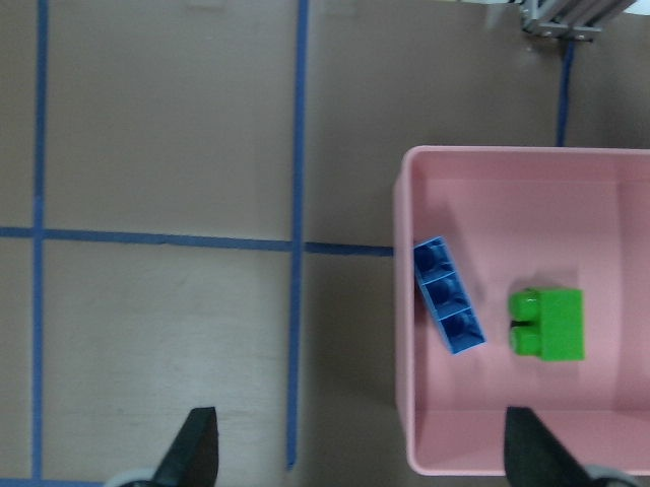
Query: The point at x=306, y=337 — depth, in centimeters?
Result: about 44.4 centimeters
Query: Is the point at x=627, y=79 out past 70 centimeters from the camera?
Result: no
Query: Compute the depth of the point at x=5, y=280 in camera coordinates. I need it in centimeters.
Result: about 43.7 centimeters
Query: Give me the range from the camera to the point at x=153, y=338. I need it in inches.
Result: about 17.4 inches
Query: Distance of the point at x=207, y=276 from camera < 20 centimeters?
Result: no
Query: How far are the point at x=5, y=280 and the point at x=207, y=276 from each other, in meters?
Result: about 0.188 meters
